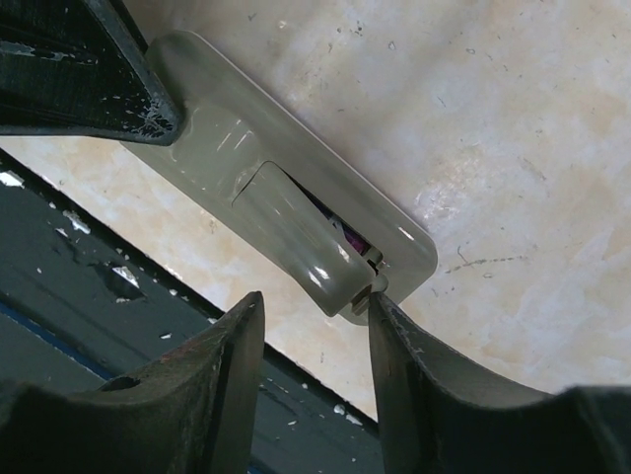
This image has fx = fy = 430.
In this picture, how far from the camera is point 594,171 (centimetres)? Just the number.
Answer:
16.5
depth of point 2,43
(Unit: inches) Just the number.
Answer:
4.0
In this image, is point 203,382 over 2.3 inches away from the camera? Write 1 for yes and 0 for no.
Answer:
1
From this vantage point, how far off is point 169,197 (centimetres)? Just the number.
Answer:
18.4
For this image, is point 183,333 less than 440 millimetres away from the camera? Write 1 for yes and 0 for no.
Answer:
1
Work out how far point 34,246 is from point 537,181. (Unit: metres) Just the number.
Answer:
0.220
